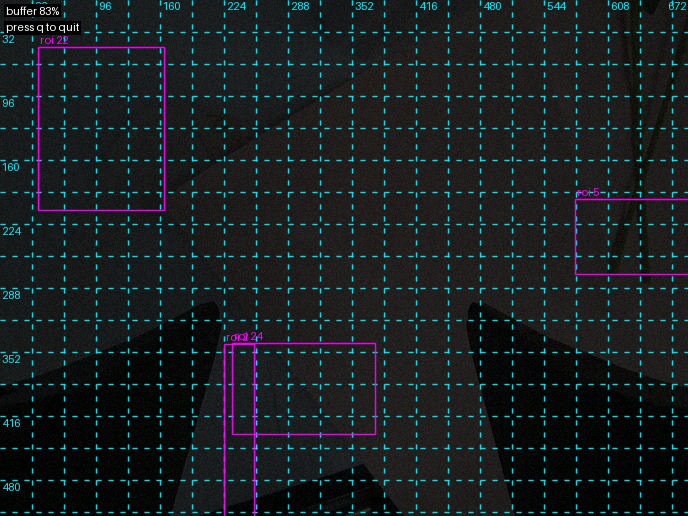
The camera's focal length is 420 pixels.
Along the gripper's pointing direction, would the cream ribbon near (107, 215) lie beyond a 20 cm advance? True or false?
false
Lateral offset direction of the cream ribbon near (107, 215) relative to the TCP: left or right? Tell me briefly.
To bring the tool in line with the cream ribbon near (107, 215), nudge it left.
